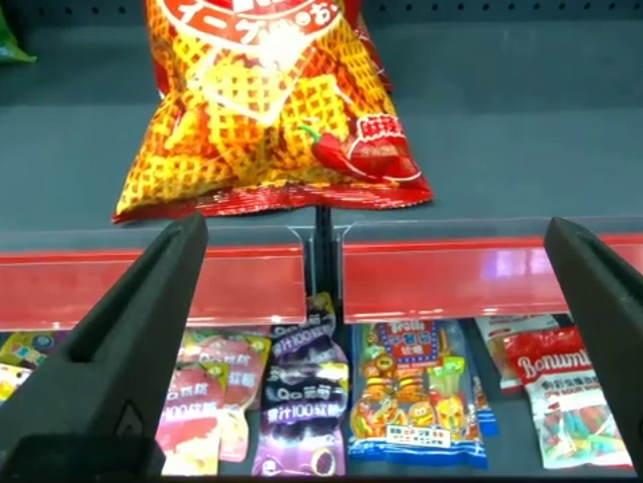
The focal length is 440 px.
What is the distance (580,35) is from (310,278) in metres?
0.338

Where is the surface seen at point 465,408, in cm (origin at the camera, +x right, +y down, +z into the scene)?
(16.3, 18.8, 48.8)

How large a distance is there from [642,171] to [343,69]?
0.172 m

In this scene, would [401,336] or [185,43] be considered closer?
[185,43]

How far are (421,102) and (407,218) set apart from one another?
0.116m

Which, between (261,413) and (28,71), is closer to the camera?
(28,71)

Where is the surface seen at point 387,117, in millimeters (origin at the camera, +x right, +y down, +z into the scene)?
(30, -56, 201)

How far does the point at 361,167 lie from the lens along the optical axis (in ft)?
0.652

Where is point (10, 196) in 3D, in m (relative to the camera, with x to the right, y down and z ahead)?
(-0.158, -0.023, 0.235)

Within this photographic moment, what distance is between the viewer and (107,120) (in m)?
0.288

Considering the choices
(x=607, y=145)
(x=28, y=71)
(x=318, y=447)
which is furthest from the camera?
(x=318, y=447)

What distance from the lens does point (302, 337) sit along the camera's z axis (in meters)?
0.573

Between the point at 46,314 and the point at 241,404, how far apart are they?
33.9 centimetres

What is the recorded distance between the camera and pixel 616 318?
8.9 centimetres

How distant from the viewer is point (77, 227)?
0.703ft

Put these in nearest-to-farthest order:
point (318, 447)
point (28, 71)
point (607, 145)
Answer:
1. point (607, 145)
2. point (28, 71)
3. point (318, 447)

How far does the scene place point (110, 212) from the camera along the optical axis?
0.221 metres

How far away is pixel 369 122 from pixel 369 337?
40.0 cm

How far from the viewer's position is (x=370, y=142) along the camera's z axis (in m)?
0.195

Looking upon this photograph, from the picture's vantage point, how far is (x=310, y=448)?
480mm

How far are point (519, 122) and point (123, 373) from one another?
0.263 meters

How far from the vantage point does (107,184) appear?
9.38 inches
